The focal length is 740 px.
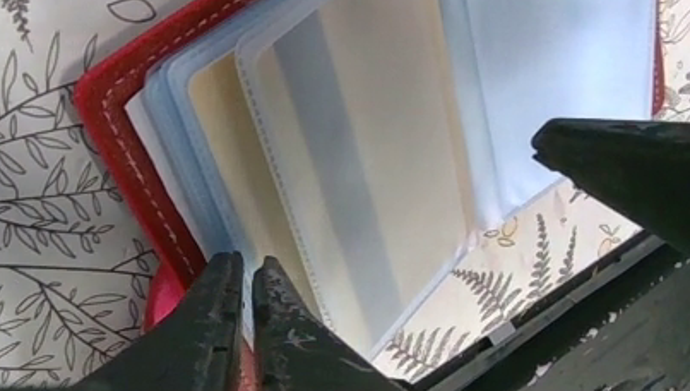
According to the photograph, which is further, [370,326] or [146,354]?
[370,326]

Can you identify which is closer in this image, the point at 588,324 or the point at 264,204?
the point at 264,204

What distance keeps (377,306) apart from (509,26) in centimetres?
7.5

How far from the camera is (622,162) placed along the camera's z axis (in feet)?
0.562

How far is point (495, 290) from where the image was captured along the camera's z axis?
0.248 metres

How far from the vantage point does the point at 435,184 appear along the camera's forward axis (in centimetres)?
18.4

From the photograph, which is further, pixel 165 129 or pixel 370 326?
pixel 370 326

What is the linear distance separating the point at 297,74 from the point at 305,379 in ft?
0.239

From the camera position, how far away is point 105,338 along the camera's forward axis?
0.144 metres

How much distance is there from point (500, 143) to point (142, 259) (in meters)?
0.100

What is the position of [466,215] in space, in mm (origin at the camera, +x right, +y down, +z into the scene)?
(31, 5, 198)

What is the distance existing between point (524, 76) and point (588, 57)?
0.023 m

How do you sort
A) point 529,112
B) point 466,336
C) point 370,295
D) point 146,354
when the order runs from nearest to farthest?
point 146,354 → point 370,295 → point 529,112 → point 466,336

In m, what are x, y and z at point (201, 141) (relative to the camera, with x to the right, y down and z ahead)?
(-0.027, -0.010, 0.134)

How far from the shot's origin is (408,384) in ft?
0.753

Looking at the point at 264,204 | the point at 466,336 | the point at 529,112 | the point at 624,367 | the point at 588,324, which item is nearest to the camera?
the point at 264,204

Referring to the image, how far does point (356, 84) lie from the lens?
15.5 centimetres

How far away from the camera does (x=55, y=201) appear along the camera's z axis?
12.7 centimetres

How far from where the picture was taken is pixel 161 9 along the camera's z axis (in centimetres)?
13.0

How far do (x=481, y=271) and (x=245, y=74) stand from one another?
0.423 ft

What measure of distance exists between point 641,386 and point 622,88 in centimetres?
20.5

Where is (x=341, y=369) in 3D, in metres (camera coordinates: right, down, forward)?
(-0.001, 0.021, 0.089)

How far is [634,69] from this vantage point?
0.215 meters
